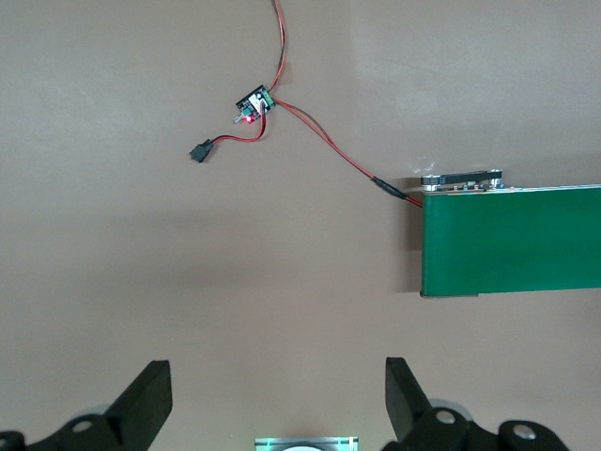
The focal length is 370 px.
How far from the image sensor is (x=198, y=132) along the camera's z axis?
55.4cm

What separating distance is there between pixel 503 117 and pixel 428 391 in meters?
0.477

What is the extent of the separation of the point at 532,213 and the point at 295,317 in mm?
393

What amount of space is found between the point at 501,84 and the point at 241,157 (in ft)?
1.309

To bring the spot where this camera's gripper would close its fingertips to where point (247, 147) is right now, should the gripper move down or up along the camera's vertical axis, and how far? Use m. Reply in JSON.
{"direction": "up", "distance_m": 0.187}

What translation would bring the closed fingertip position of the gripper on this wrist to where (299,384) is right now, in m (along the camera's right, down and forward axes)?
(0.002, 0.218, 0.491)

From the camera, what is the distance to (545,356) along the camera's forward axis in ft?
2.064

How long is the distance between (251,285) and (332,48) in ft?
1.271

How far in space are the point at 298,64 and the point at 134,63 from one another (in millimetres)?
241

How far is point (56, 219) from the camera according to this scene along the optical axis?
592 mm

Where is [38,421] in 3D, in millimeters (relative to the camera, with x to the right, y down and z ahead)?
(-504, 364, 687)

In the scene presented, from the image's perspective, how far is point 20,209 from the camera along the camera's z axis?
0.589m

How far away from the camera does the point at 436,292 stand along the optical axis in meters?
0.530

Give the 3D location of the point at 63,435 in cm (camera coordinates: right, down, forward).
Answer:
(-6.6, 5.7, 9.9)

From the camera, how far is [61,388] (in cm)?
66.9

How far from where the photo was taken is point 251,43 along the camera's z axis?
522mm

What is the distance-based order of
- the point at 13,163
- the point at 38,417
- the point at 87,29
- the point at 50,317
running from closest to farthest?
1. the point at 87,29
2. the point at 13,163
3. the point at 50,317
4. the point at 38,417

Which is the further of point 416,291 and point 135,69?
point 416,291

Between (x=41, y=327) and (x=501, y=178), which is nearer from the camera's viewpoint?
(x=501, y=178)

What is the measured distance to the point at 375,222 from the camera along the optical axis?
0.581 metres

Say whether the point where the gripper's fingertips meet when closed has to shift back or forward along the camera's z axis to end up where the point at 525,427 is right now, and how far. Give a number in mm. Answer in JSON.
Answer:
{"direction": "back", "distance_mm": 68}

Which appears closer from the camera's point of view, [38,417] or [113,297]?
[113,297]

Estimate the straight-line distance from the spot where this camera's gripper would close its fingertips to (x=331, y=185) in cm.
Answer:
42.8

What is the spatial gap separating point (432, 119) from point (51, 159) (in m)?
0.593

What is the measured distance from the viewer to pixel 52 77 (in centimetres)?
53.9

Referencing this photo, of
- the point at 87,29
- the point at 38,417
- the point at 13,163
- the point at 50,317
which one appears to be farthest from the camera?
the point at 38,417

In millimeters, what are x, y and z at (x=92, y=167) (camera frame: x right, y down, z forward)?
(-333, -98, 571)
